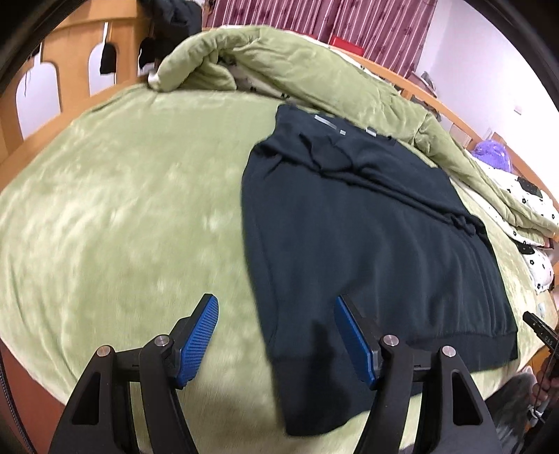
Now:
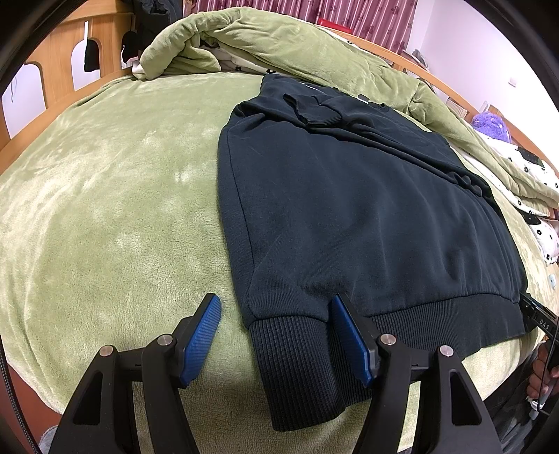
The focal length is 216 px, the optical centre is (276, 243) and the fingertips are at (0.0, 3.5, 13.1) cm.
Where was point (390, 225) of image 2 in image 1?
[385, 280]
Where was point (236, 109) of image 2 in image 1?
[255, 148]
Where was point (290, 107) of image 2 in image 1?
[305, 148]
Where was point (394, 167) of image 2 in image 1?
[395, 214]
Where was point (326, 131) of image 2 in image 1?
[337, 176]
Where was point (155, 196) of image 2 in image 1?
[189, 244]
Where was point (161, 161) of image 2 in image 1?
[188, 204]
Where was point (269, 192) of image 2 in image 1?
[288, 248]
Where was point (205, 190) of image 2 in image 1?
[233, 241]
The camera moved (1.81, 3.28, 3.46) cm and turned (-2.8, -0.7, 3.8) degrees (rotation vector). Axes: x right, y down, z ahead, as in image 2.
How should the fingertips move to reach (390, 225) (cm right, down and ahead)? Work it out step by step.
Match in image 1: (385, 280)
Lens distortion: too large to triangulate
Depth by eye ≈ 15.3 cm
Right of the camera ≈ 9.0 cm
Down from the camera ≈ -1.4 cm
From the fingertips = (right, down, depth) - fingertips = (9.0, -1.4, 15.3) - (0.0, 3.5, 13.1) = (9.0, -4.9, 2.2) cm
Would the fingertips close on that exact spot? no
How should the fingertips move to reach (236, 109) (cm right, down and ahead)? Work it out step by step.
Match in image 1: (255, 148)
Lens distortion: too large to triangulate
Depth by eye ≈ 24.9 cm
Right of the camera ≈ -5.4 cm
Down from the camera ≈ -18.3 cm
From the fingertips = (right, down, depth) - fingertips = (-5.4, -18.3, 24.9) - (0.0, 3.5, 13.1) = (-5.4, -21.8, 11.8) cm
Would the fingertips close on that exact spot? no
